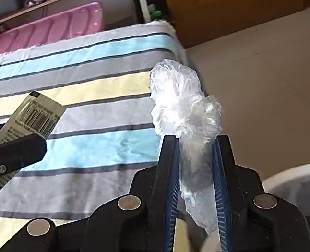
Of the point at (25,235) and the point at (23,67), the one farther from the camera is the point at (23,67).
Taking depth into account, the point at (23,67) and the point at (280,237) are 50.2 cm apart.
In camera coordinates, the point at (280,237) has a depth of 6.7 cm.
